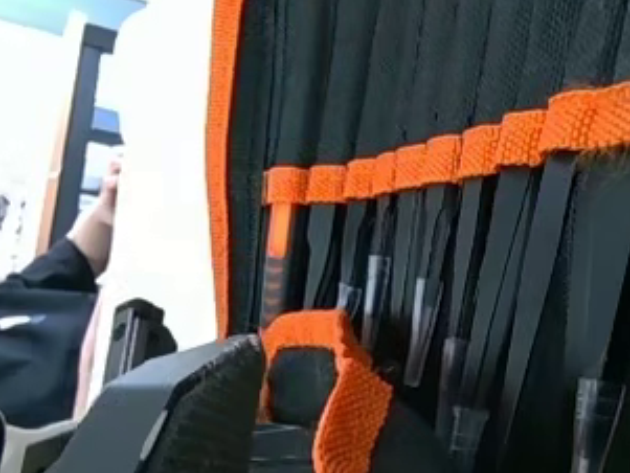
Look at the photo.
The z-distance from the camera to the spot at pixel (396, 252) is 7.1 inches.
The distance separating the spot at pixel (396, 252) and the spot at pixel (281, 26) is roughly 3.3 inches.
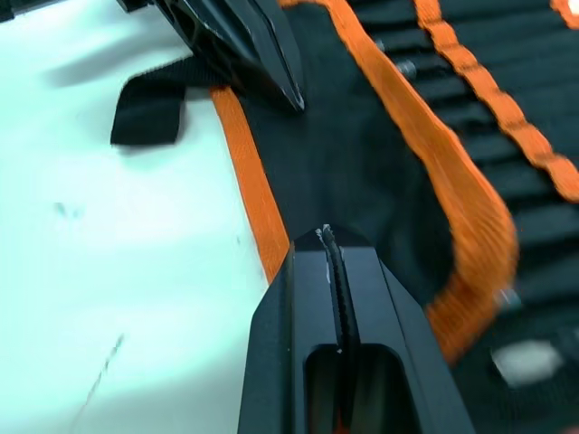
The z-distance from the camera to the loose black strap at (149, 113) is 5.1 inches.
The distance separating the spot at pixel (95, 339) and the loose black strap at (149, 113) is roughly 3.1 inches.
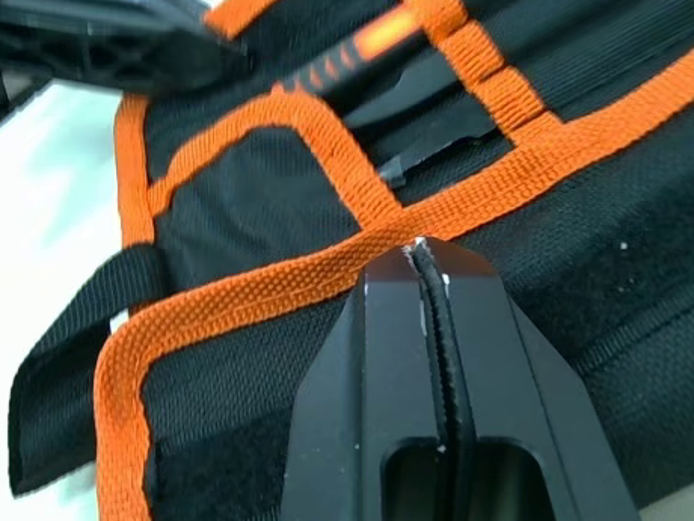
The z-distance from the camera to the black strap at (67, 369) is 4.9 inches.
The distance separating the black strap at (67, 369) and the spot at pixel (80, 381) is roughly 0.2 inches.
